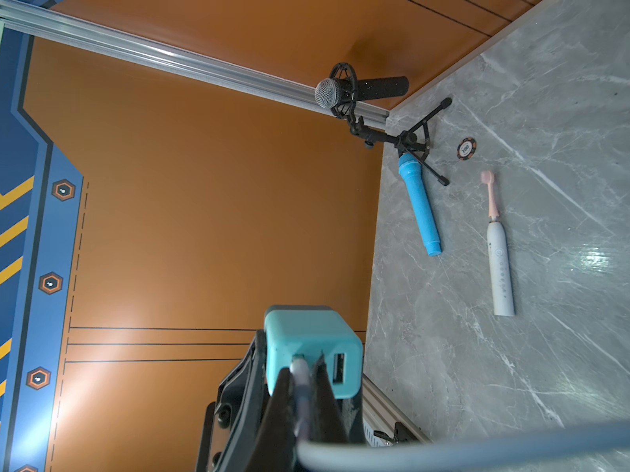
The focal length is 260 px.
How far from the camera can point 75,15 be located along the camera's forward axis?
0.54 meters

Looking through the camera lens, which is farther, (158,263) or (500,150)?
(158,263)

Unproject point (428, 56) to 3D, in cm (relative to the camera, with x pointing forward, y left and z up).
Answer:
(57.9, -24.5, 36.4)

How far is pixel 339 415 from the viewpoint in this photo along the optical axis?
0.07m

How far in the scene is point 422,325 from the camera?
58.4 centimetres

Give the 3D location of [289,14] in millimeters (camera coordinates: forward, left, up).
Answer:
(500, 50, 399)

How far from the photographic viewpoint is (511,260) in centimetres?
42.4

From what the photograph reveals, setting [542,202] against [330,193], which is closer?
[542,202]

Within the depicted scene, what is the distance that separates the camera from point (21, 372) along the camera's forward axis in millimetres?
551

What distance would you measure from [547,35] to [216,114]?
668mm

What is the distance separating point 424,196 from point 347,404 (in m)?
0.53

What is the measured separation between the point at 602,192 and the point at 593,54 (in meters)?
0.17

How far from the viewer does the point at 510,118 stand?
44.6cm

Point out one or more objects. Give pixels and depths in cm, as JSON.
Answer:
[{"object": "electric toothbrush", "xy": [499, 261], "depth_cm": 42.0}]

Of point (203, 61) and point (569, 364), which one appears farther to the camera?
point (203, 61)

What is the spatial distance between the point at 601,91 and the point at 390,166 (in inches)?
16.95

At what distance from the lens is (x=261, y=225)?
2.392ft

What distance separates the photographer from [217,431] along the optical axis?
14.8 cm
